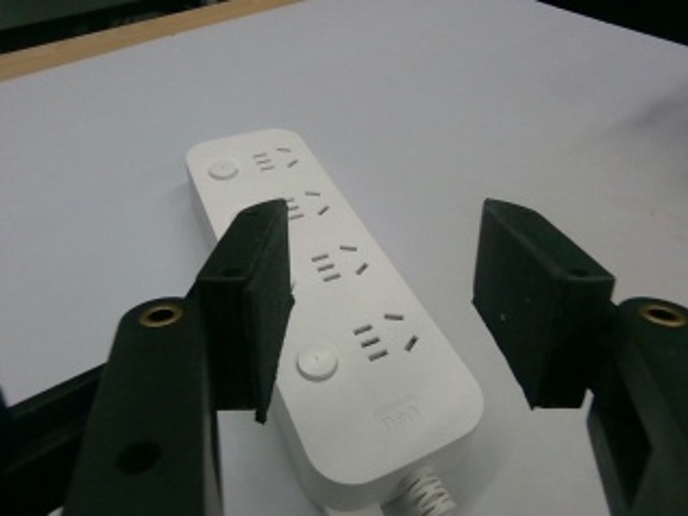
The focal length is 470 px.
Prompt: Does the strip at x=327, y=312 lie beyond 0.095 meters of the camera?
Response: yes

Prompt: Which is at a greater distance from the camera, the spot at pixel x=486, y=471 or the spot at pixel x=443, y=312?
Response: the spot at pixel x=443, y=312

Prompt: Given the spot at pixel x=465, y=426 and the spot at pixel x=91, y=336, return the one farther from the camera.
Response: the spot at pixel x=91, y=336

Prompt: I'd like the distance from the camera to the spot at pixel x=448, y=254. In meters, please. Round it.
Response: 0.26 meters

Prompt: depth of the spot at pixel x=443, y=295
In meters, please. Round it.
Response: 0.24 meters

Prompt: the depth at the spot at pixel x=609, y=467, in meters? Round it.
Response: 0.07 meters

